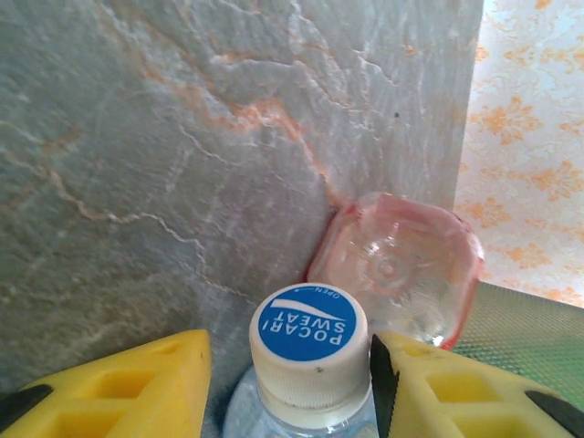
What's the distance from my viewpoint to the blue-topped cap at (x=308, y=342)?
8.5 cm
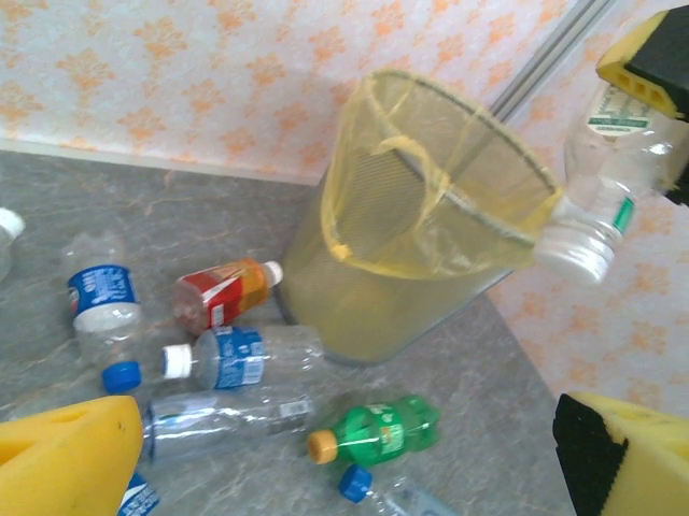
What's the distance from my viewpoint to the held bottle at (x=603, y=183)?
23.6 cm
